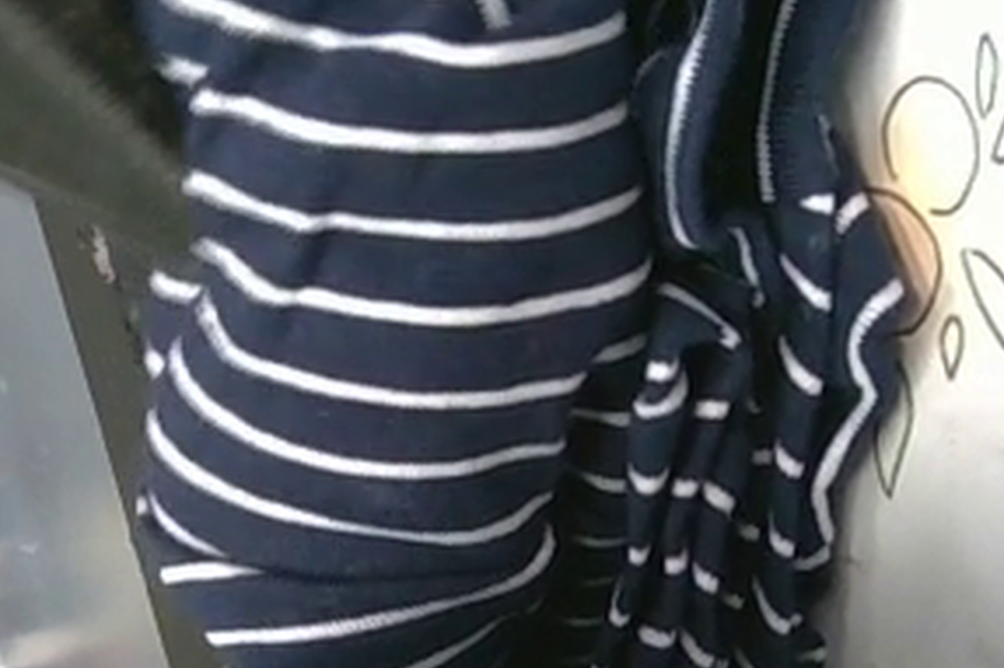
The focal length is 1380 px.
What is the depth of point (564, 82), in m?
0.094
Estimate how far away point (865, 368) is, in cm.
10.3
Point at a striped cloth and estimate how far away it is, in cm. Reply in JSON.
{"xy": [526, 354], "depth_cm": 10.2}
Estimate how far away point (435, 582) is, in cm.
11.3
